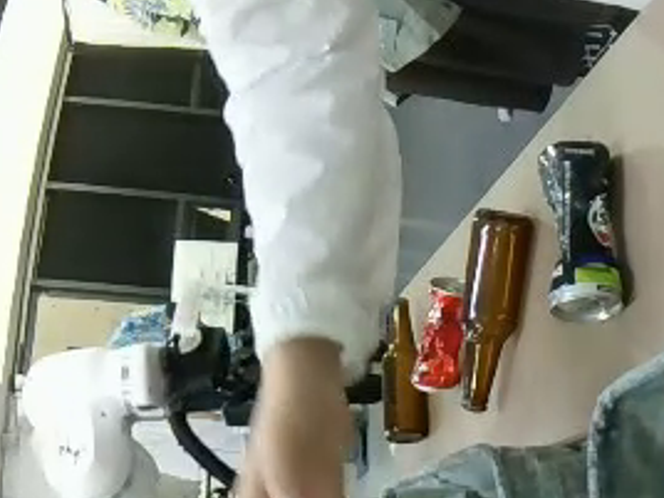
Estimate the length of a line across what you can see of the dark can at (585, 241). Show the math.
Real size ~ 13.1 cm
Edges: (578, 143), (591, 321)
Size in pixels = sqrt((591 - 578)**2 + (321 - 143)**2) = 178 px
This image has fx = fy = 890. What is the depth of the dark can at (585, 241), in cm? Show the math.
Depth = focal length * real size / size in pixels = 890 * 13.1 / 178 = 65.5 cm
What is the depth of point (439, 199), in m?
4.13
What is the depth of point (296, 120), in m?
0.61
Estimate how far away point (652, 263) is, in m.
0.60
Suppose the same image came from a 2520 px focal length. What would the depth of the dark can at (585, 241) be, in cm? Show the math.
Depth = focal length * real size / size in pixels = 2520 * 13.1 / 178 = 185.5 cm
